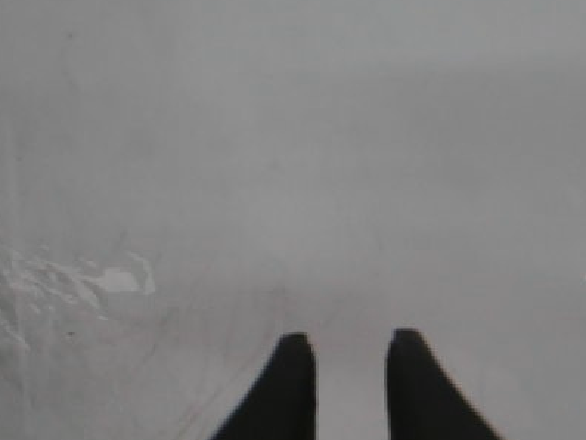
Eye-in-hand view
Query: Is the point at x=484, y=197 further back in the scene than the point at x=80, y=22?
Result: no
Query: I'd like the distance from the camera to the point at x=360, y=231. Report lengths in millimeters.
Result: 246
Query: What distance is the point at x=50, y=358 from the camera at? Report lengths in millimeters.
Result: 286
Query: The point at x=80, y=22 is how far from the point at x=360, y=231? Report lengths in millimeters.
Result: 134
